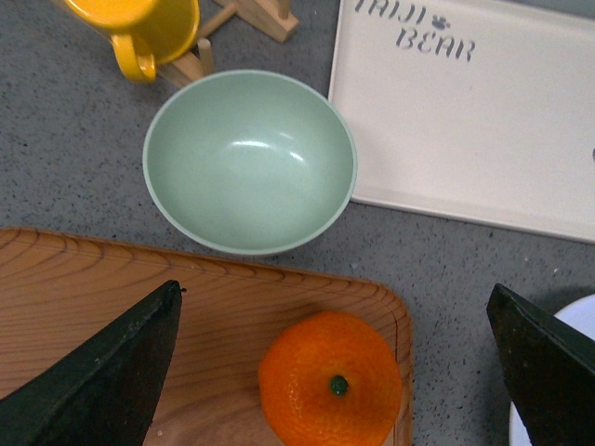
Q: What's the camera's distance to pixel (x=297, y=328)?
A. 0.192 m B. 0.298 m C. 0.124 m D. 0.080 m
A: A.
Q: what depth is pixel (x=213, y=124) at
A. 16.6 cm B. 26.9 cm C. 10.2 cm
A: B.
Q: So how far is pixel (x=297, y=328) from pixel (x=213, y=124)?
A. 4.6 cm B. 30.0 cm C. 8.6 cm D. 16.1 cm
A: D.
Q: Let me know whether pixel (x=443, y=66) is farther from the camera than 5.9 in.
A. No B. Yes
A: B.
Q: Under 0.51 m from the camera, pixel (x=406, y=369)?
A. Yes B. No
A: A.
